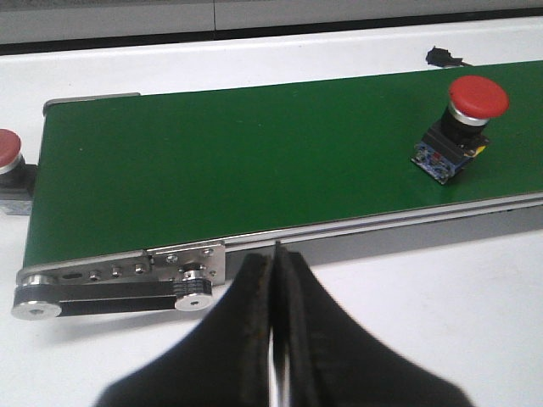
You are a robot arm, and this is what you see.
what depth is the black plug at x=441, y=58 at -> 516 millimetres
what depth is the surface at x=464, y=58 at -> 535 millimetres
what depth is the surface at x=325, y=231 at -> 306 millimetres
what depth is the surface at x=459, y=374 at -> 308 millimetres
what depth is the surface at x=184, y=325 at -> 320 millimetres
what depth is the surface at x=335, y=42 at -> 536 millimetres
